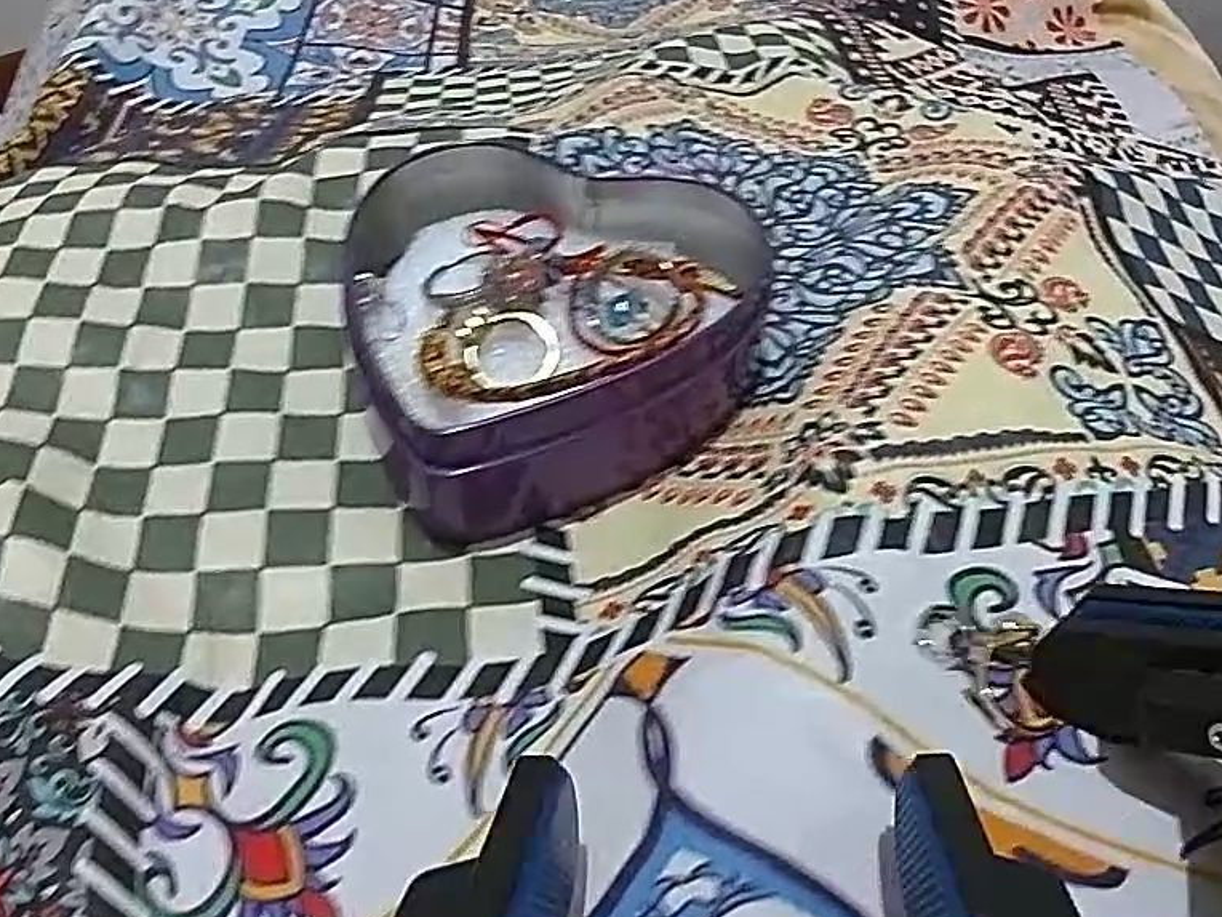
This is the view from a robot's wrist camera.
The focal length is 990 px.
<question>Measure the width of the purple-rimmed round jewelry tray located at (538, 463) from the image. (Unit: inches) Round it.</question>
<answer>Something like 4 in.</answer>
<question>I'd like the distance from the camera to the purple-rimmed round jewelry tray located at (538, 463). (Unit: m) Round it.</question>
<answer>0.19 m, roughly.</answer>
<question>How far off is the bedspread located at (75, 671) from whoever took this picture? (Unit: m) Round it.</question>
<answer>Around 0.15 m.</answer>
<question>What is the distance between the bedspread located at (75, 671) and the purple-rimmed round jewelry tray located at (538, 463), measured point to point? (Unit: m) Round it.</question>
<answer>It comes to 0.10 m.</answer>
